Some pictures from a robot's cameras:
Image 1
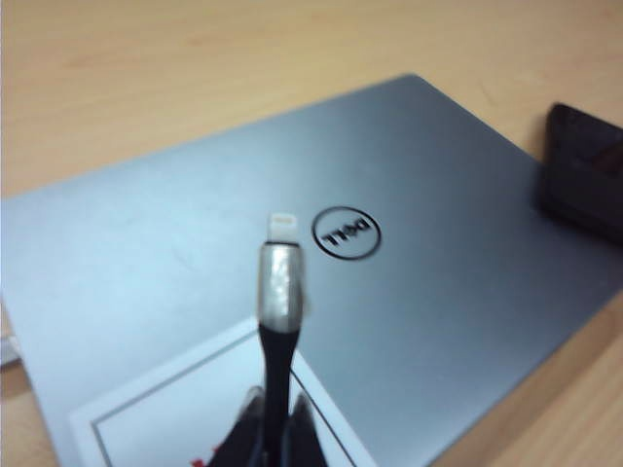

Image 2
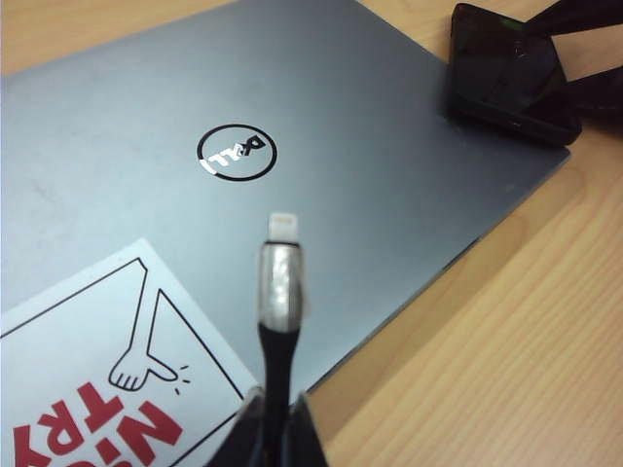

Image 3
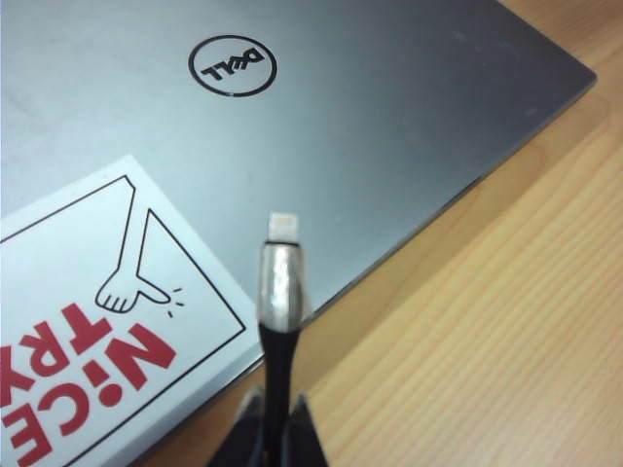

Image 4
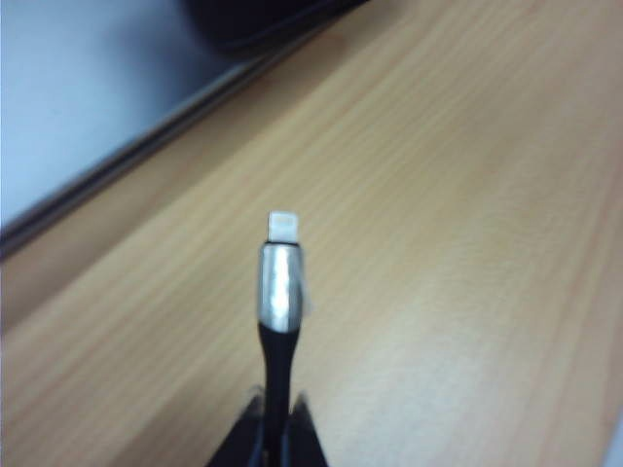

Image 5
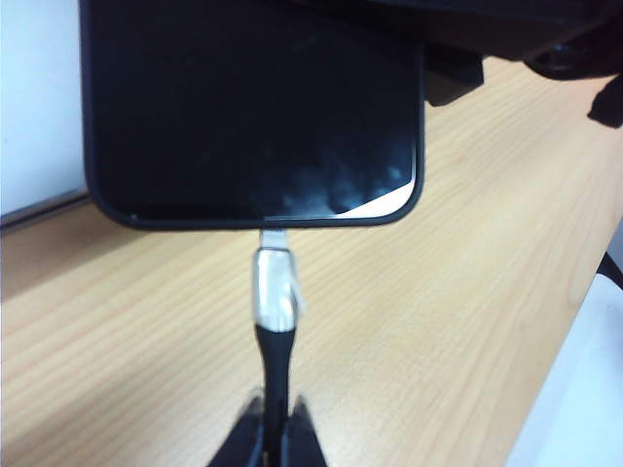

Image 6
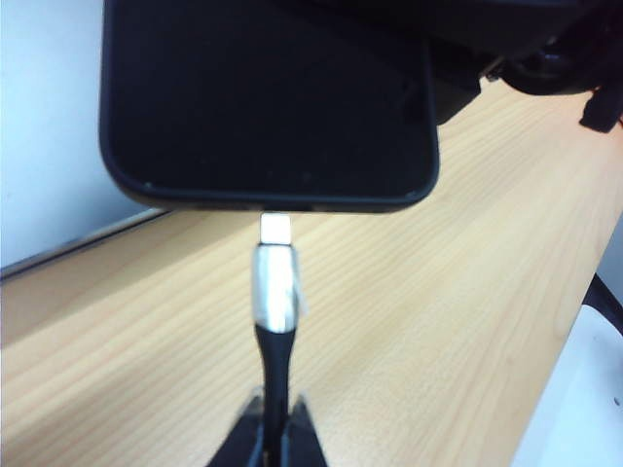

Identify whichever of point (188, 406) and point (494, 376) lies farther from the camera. Point (494, 376)
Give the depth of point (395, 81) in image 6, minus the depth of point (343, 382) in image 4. -3.8 cm
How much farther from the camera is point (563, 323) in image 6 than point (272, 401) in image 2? 24.0 cm
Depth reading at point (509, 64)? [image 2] 29.3 cm
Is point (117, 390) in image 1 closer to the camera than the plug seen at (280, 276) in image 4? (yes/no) No
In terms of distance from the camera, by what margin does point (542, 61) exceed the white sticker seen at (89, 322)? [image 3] 9.8 cm
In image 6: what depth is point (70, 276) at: 16.3 cm
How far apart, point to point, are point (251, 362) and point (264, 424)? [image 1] 10.8 cm
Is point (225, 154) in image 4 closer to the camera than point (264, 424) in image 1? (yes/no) No
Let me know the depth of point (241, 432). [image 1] 8.1 cm
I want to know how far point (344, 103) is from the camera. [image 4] 20.0 cm
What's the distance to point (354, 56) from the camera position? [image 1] 42.6 cm
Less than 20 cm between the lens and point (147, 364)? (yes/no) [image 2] Yes
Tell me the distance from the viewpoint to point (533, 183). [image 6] 42.0 cm
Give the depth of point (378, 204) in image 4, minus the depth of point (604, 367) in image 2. -2.7 cm
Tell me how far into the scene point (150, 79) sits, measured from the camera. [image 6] 9.4 cm
